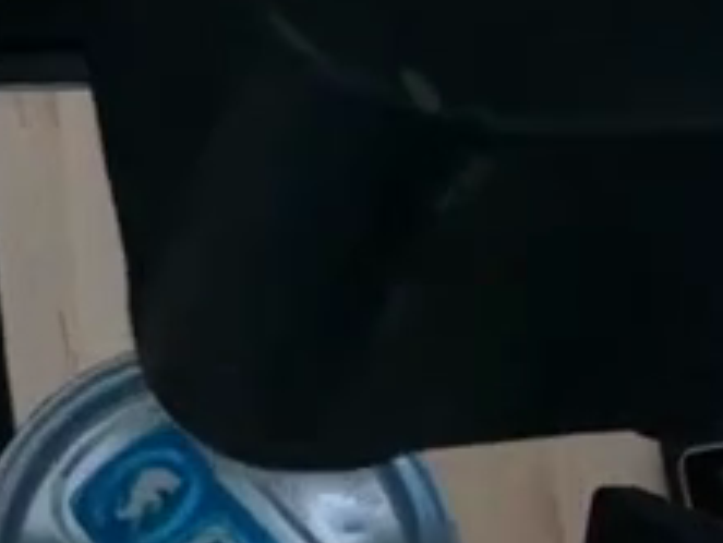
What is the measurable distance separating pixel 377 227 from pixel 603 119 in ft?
0.038

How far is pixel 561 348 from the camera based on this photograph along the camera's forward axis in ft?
0.219

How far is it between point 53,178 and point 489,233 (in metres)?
0.336

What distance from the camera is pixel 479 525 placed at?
409mm

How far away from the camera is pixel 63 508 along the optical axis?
0.353 ft

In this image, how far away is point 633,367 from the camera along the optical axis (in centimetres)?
7.1

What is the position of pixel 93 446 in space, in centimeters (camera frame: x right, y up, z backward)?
(-2.8, -1.9, -10.8)

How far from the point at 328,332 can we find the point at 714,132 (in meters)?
0.022

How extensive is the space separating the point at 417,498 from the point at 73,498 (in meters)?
0.036

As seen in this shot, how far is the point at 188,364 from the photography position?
0.071 metres

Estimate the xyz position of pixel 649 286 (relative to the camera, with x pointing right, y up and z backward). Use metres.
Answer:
(0.016, -0.001, -0.064)

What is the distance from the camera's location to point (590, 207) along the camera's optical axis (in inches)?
2.21

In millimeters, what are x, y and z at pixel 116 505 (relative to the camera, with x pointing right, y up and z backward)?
(-26, -25, -108)

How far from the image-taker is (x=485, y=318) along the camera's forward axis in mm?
62

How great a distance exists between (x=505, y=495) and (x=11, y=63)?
1.115ft

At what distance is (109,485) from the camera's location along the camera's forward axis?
108 millimetres

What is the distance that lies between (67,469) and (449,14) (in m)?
0.075

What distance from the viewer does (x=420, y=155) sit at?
2.01 inches
